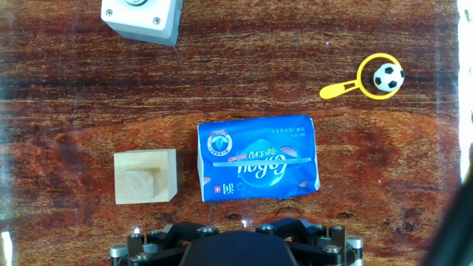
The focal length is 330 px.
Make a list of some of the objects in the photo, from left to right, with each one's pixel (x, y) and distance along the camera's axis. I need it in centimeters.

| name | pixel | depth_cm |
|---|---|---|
| wooden block | [143, 176] | 35.4 |
| blue tissue pack | [273, 157] | 39.8 |
| yellow plastic hoop | [329, 91] | 44.4 |
| small soccer ball | [389, 77] | 41.4 |

